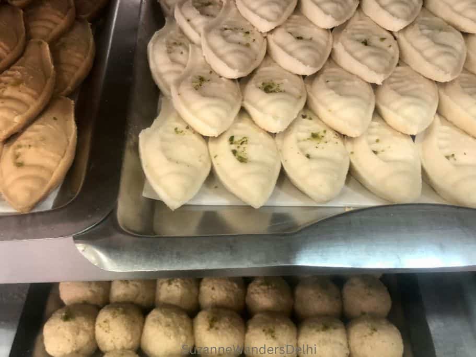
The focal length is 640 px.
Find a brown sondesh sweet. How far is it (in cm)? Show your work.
Position in the image: (73, 57)
Endpoints: (62, 95), (83, 20)
Size in the image = sqrt((83 - 62)**2 + (95 - 20)**2) = 78 px
True size ~ 5.1 cm
Distance from the camera = focal length * true size / size in the image = 640 * 5.1 / 78 = 41.8 cm
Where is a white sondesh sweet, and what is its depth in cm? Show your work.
Position in the image: (173, 158)
Endpoints: (163, 101), (183, 204)
Size in the image = sqrt((183 - 163)**2 + (204 - 101)**2) = 105 px
True size ~ 6.3 cm
Distance from the camera = focal length * true size / size in the image = 640 * 6.3 / 105 = 38.4 cm
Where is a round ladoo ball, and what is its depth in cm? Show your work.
Position in the image: (85, 292)
Endpoints: (59, 291), (108, 292)
Size in the image = sqrt((108 - 59)**2 + (292 - 291)**2) = 49 px
True size ~ 3.4 cm
Distance from the camera = focal length * true size / size in the image = 640 * 3.4 / 49 = 44.4 cm
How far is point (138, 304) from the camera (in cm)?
43.9
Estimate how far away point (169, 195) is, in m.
0.371
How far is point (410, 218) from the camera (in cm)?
35.9
